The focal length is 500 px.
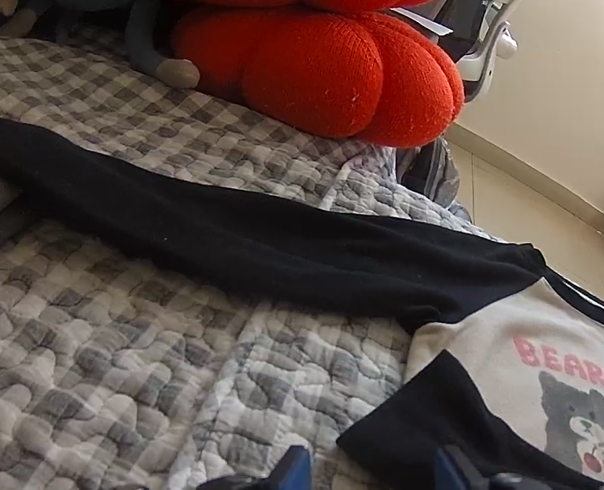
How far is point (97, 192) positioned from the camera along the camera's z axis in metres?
0.269

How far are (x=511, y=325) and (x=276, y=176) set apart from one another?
21.7 centimetres

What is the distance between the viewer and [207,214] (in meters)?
0.315

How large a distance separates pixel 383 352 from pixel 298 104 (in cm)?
28.8

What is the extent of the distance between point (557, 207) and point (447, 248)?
2094mm

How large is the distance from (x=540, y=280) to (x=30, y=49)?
0.546 metres

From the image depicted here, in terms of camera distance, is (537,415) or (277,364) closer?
(277,364)

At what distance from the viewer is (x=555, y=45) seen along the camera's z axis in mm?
1925

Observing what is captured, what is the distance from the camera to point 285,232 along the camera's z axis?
325mm

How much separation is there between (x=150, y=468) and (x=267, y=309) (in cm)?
11.3

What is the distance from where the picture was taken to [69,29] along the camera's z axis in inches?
21.08

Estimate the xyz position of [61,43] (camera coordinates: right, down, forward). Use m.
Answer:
(-0.278, -0.240, 0.499)

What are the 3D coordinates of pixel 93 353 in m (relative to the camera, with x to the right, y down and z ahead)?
(-0.098, 0.046, 0.216)

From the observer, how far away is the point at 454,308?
0.990 feet

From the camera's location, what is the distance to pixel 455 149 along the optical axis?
2163mm

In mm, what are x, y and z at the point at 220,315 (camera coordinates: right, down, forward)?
(-44, 36, 262)

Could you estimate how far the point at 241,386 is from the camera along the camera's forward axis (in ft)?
0.713

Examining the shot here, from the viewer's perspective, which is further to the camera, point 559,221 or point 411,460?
point 559,221

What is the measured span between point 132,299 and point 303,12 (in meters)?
0.380

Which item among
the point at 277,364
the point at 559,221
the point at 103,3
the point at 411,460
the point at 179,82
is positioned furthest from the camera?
the point at 559,221

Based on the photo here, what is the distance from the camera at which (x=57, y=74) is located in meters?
0.434

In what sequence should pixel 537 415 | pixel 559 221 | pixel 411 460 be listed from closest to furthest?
pixel 411 460 → pixel 537 415 → pixel 559 221

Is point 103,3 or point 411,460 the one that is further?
point 103,3
